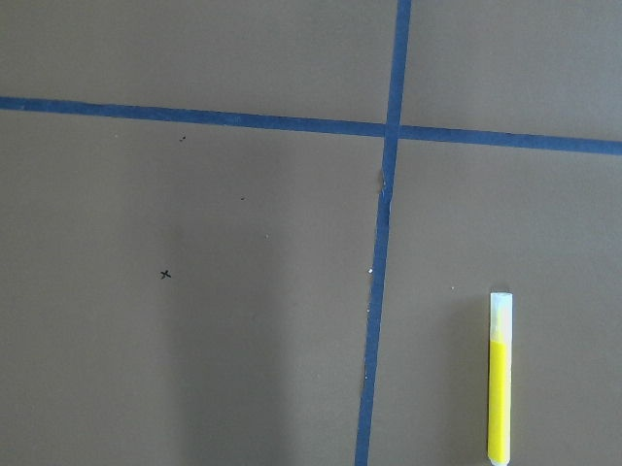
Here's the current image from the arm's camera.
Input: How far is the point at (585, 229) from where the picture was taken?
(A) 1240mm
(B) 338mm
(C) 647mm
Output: (B)
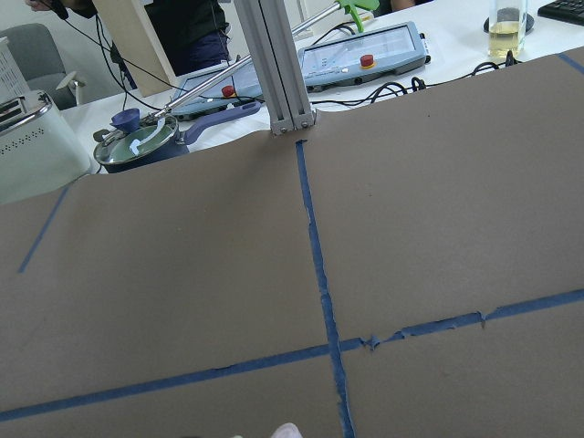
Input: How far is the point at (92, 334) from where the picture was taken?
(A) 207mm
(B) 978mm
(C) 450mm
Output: (C)
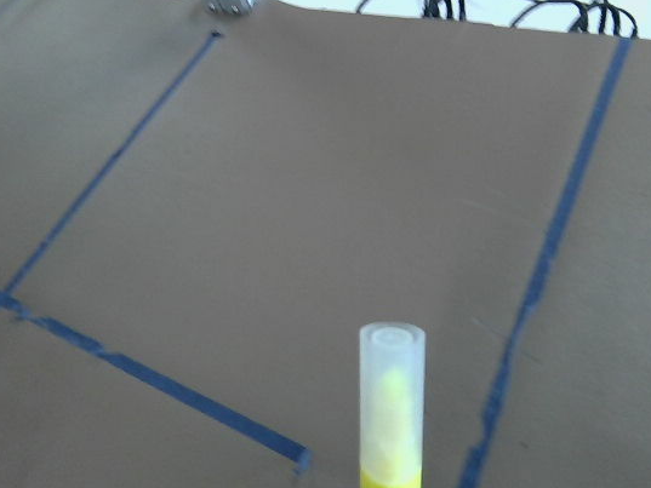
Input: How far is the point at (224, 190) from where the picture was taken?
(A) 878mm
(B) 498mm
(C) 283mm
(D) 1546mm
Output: (B)
